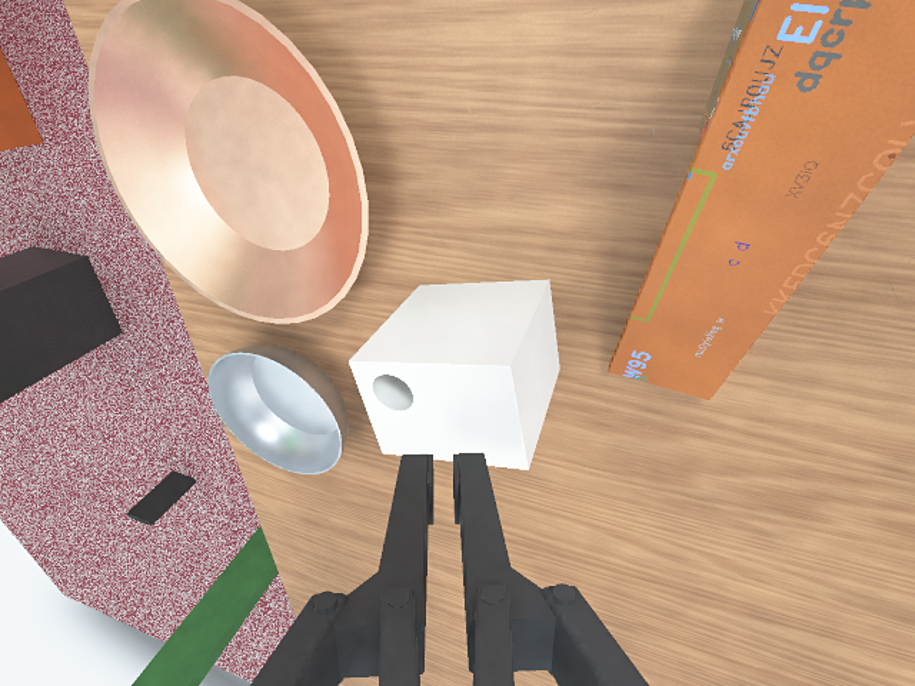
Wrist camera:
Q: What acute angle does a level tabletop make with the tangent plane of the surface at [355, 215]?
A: 39 deg
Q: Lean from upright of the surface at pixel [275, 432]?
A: 36 deg
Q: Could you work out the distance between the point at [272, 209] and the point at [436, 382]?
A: 5 in
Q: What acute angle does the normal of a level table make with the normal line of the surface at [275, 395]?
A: 0 deg
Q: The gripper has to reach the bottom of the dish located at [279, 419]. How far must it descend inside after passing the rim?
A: 1 in
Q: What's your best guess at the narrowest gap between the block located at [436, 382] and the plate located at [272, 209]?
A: 1 in
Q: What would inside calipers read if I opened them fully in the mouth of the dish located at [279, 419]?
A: 4 in
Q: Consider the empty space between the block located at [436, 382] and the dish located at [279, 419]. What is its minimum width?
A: 2 in
